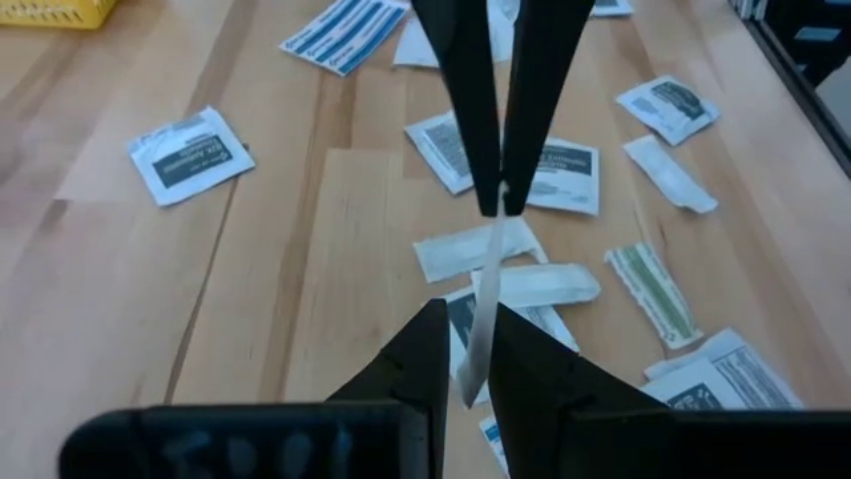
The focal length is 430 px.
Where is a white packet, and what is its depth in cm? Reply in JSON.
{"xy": [190, 153], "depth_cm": 23.2}
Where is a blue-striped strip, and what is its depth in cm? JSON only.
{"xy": [367, 48], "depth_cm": 29.4}
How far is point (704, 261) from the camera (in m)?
0.219
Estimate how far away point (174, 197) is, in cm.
21.7
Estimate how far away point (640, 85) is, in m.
0.292
